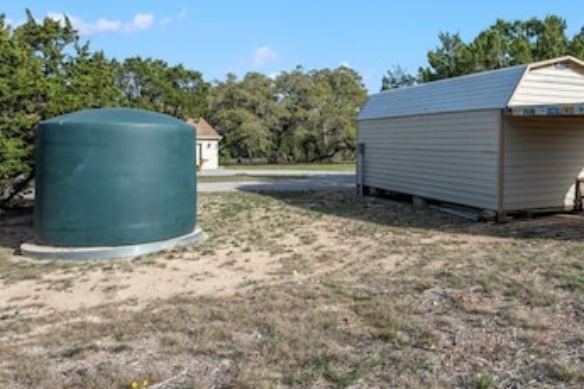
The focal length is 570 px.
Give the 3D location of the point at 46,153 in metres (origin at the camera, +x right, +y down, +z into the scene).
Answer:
(-3.51, -0.65, 9.11)

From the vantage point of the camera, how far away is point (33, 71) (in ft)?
38.5

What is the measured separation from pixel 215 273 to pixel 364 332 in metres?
3.18

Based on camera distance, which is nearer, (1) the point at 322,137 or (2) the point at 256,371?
(2) the point at 256,371

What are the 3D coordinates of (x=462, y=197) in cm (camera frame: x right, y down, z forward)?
(359, 7, 1173)

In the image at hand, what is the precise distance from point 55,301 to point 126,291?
0.70 meters

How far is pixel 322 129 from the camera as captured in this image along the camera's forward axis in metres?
41.7

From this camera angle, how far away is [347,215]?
12.5 meters

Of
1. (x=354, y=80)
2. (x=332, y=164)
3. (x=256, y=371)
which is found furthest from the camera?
(x=354, y=80)

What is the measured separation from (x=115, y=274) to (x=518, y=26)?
25.7 metres

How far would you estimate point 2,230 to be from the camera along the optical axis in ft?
38.9

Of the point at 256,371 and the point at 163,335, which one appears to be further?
the point at 163,335

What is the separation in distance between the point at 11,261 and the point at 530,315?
23.7 ft

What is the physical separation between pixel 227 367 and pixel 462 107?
870cm

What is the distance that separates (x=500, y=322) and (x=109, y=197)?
19.9ft

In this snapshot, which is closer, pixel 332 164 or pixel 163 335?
pixel 163 335

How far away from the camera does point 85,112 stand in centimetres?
968

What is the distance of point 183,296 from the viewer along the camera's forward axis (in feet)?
21.9

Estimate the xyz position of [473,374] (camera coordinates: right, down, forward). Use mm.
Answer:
(1257, 1243, 3950)

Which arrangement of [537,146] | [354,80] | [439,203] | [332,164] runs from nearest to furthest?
[537,146], [439,203], [332,164], [354,80]

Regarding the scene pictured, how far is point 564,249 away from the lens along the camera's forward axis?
25.6 feet

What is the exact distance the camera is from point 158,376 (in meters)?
4.41

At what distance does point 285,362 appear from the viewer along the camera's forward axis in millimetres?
4413
